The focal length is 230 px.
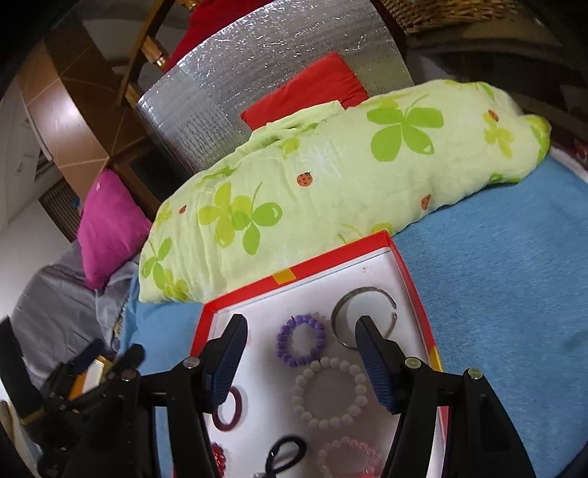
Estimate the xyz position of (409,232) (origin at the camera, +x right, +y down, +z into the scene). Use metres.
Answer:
(0.129, -0.031, 0.239)

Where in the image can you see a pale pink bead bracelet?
(349, 456)

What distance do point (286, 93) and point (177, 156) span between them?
20.97 inches

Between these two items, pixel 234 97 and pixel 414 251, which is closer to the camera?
pixel 414 251

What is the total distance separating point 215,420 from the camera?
7.45 inches

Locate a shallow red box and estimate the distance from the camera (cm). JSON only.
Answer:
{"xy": [380, 275], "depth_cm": 21.5}

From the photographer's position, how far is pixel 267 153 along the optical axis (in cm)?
32.3

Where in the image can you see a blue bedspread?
(507, 294)

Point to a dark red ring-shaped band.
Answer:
(230, 408)

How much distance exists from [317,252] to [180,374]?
0.719 ft

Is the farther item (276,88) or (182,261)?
(276,88)

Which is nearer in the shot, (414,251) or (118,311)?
(414,251)

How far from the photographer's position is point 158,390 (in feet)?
0.20

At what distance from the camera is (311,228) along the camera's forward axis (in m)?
0.26

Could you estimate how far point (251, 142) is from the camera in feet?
1.93

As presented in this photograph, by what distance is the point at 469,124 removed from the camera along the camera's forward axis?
0.559ft

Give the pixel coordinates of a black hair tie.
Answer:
(287,456)

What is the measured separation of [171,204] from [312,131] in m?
0.33

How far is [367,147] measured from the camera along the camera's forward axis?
0.719 ft

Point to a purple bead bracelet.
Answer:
[301, 346]

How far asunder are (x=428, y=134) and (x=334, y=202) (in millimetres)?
136

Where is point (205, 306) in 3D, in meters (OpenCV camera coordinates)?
(-0.134, 0.068, 0.304)

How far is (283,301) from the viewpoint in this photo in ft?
0.86
